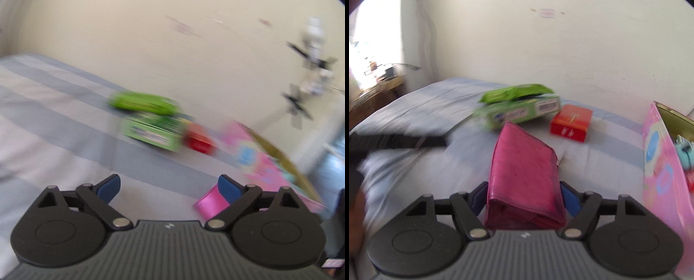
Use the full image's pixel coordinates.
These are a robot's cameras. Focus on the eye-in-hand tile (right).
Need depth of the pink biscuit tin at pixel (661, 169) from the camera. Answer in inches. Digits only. 4.9
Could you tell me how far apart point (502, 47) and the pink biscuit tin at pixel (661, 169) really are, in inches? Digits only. 17.6
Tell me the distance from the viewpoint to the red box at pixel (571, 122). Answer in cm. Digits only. 21.7
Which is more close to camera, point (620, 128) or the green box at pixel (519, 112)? green box at pixel (519, 112)
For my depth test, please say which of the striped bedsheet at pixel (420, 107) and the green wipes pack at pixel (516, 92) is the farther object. striped bedsheet
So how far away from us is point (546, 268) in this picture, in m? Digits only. 0.039
